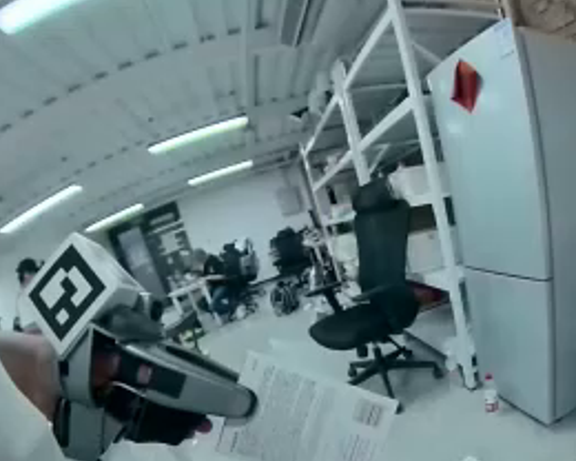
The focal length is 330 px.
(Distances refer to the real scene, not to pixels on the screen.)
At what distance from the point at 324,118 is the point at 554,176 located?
2.291m

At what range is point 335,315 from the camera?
2144 mm

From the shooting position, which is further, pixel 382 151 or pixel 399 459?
pixel 382 151

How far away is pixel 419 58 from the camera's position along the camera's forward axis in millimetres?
1647

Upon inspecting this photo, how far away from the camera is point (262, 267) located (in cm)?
645.5

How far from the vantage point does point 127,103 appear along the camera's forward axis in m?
4.099

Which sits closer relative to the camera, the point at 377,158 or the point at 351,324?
the point at 351,324

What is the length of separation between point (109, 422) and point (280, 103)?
541.1cm

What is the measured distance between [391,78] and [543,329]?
6.649ft

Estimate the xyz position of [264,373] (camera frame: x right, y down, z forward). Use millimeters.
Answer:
(-23, 111, 259)

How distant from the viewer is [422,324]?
2.478 metres

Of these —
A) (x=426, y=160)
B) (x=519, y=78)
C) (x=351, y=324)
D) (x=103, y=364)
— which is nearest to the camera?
(x=103, y=364)

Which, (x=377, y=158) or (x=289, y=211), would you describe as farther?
(x=289, y=211)

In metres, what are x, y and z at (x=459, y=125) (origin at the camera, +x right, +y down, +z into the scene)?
(0.683, -0.489, 1.363)

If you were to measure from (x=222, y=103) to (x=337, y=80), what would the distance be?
2646mm

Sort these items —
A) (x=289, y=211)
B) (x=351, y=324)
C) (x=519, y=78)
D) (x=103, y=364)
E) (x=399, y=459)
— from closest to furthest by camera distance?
(x=103, y=364) < (x=519, y=78) < (x=399, y=459) < (x=351, y=324) < (x=289, y=211)

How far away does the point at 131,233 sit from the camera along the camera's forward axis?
673.5 centimetres

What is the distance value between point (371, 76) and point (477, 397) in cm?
221.2

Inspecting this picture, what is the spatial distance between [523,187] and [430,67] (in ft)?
3.067

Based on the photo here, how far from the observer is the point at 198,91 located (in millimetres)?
4423

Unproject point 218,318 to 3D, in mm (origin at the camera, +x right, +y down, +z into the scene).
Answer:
(-1124, 1304, 5326)

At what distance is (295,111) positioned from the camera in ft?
13.488

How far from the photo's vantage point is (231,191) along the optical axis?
6.570 meters
